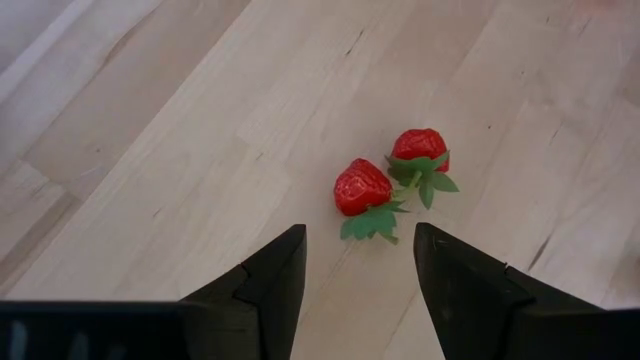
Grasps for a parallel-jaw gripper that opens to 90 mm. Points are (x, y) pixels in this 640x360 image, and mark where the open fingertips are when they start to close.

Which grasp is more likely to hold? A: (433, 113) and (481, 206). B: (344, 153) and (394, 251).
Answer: B

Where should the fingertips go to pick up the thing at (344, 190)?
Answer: [[364, 135], [421, 236]]

